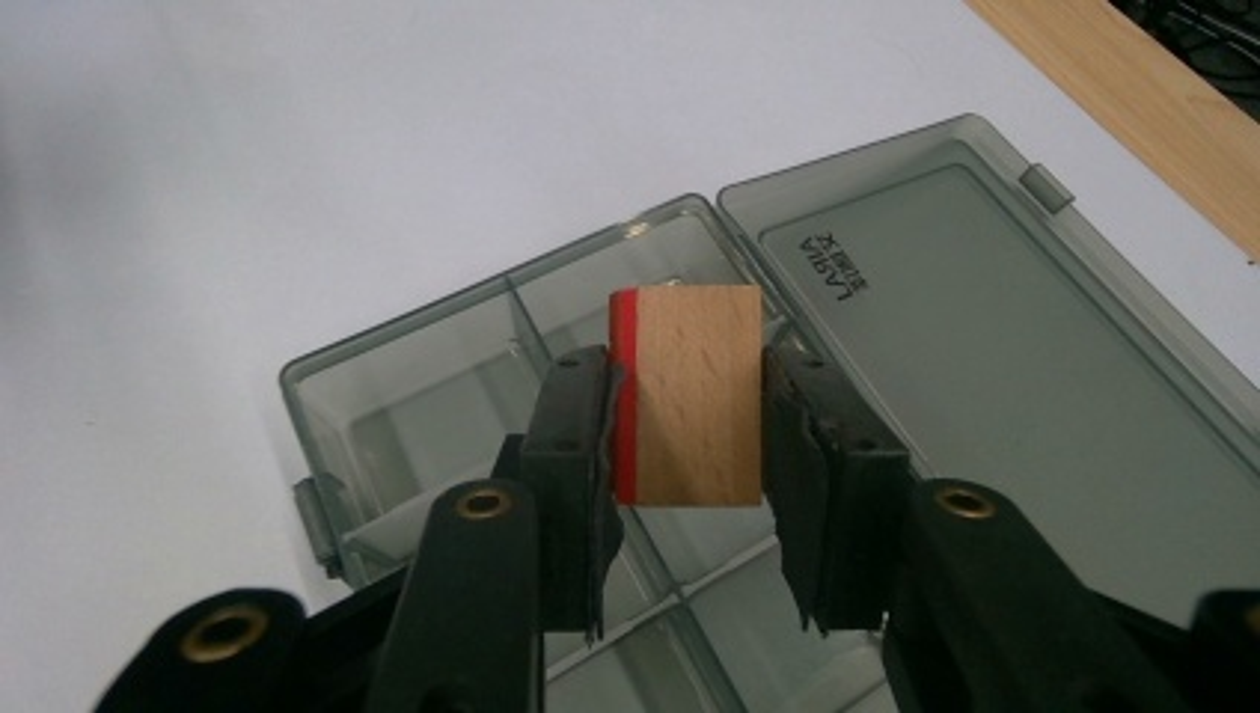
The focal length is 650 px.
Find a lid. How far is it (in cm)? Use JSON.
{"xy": [964, 343], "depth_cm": 22.0}
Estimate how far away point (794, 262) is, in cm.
21.8
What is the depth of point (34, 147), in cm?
24.3
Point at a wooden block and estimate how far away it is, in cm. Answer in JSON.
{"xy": [699, 432], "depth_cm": 9.3}
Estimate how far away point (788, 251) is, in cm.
21.9
